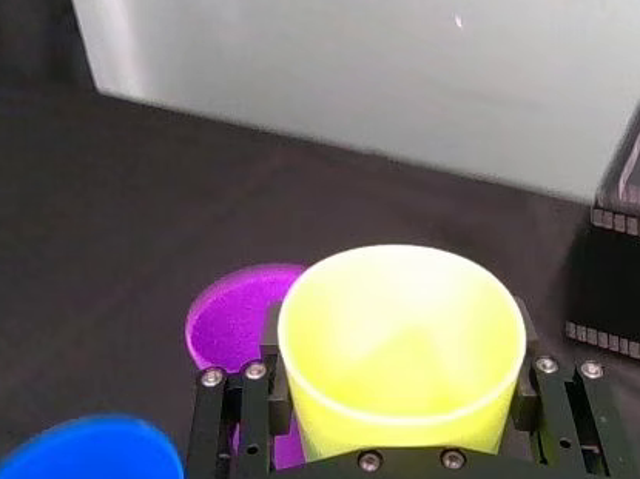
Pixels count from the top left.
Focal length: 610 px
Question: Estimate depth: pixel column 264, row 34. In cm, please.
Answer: 85.5 centimeters.

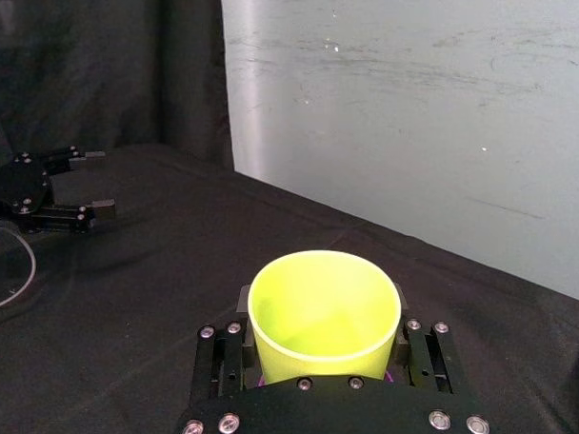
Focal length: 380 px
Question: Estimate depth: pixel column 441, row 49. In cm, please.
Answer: 59.7 centimeters.

